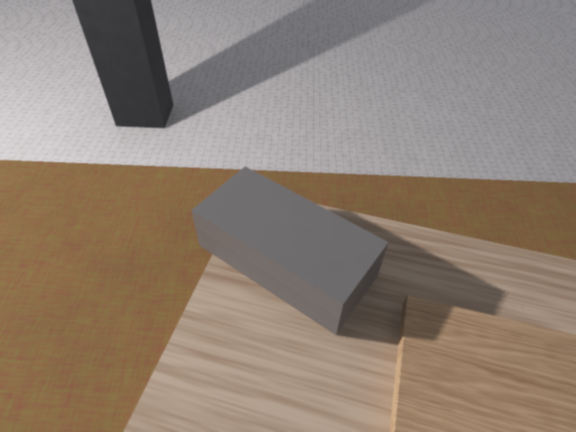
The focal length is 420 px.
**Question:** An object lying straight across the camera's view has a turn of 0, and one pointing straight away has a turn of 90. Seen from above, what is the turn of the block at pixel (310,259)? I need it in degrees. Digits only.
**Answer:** 36

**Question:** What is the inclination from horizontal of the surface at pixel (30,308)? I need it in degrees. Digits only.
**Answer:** 0

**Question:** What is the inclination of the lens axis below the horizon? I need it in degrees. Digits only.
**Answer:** 48

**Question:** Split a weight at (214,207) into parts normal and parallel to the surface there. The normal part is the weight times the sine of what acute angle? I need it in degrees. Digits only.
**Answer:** 90

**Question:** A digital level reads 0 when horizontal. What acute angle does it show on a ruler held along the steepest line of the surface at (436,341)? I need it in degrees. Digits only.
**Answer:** 0

